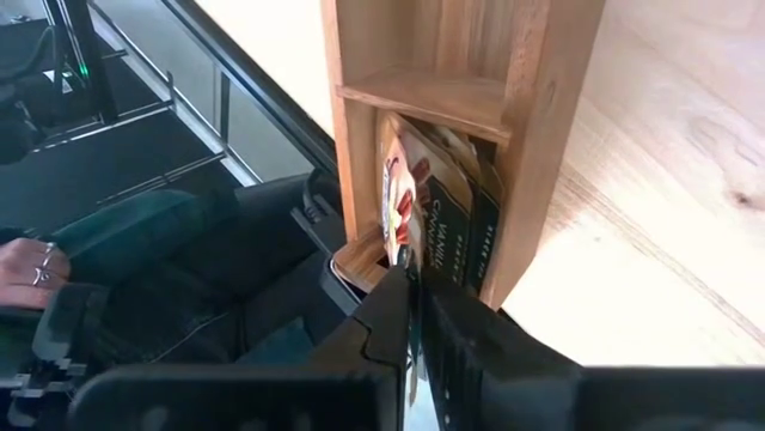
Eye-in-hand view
1. Alignment to the tray located at (526, 144), two components please: lateral and vertical. Reply in plain English.
Move the gripper 30 mm right and 36 mm up.
2. Q: in the tool frame, how should the end effector translate to align with the dark sachet located at (460, 246)? Reply in plain English.
Move 15 mm right and 2 mm up to align with the dark sachet located at (460, 246).
3. The tray located at (526, 144) is how far from the camera? Reply in plain English.
109 mm from the camera.
4. After going 37 mm forward, am I still short of the dark sachet located at (460, 246)?
no
